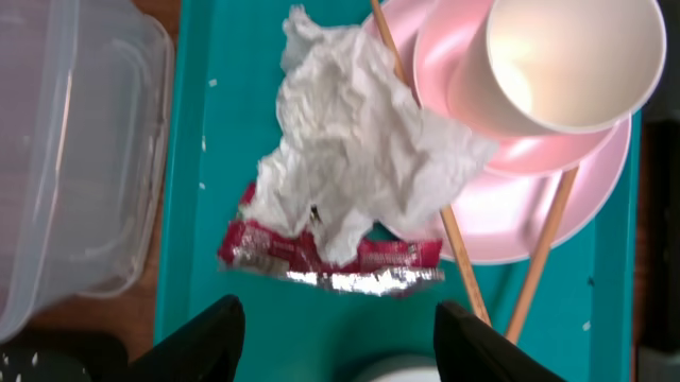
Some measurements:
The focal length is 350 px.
Figure out the distance from the fingertips to the plate seen at 502,205. 17.5 centimeters
